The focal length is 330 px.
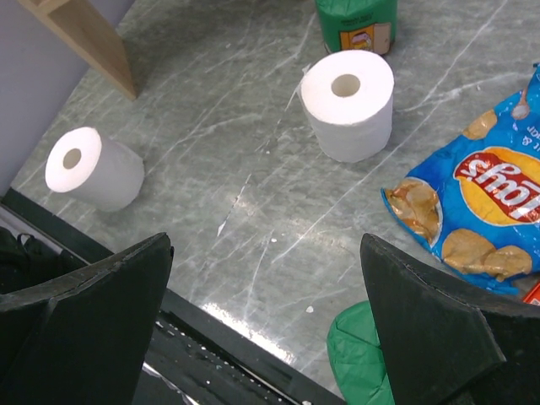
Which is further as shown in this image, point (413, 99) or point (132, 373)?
point (413, 99)

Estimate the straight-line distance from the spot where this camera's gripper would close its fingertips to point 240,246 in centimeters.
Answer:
34.3

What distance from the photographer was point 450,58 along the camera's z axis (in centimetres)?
48.8

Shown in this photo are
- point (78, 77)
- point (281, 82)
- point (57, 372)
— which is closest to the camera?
point (57, 372)

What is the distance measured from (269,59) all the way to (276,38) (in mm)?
47

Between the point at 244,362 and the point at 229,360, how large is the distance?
21 mm

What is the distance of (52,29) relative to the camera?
49.6 cm

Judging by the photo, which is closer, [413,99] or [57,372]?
[57,372]

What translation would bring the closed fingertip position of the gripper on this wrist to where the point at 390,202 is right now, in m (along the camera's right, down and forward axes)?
(0.148, -0.016, 0.266)

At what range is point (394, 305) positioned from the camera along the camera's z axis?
10.6cm

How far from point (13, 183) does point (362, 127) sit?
28.48 inches

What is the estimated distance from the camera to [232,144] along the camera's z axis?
1.811 feet

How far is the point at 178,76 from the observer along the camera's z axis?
0.646m

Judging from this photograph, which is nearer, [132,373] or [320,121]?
[132,373]

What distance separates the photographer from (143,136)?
62.1 cm

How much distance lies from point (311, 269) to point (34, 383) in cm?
39.1

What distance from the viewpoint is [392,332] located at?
107 millimetres

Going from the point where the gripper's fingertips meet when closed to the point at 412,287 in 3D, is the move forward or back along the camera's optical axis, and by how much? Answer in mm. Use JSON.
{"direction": "back", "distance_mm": 58}

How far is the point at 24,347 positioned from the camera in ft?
0.209

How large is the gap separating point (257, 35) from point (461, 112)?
0.385 m

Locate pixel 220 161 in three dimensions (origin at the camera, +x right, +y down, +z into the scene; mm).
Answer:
(-92, -65, 548)

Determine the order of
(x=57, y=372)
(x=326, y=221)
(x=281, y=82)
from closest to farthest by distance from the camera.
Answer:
(x=57, y=372) < (x=326, y=221) < (x=281, y=82)

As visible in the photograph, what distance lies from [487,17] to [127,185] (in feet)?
2.042

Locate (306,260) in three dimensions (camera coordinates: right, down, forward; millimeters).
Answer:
(41, 80, 450)

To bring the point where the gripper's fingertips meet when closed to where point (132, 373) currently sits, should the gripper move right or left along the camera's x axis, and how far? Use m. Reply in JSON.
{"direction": "left", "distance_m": 0.043}

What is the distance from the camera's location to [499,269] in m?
0.349

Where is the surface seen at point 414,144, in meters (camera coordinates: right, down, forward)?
(0.193, -0.078, 0.460)
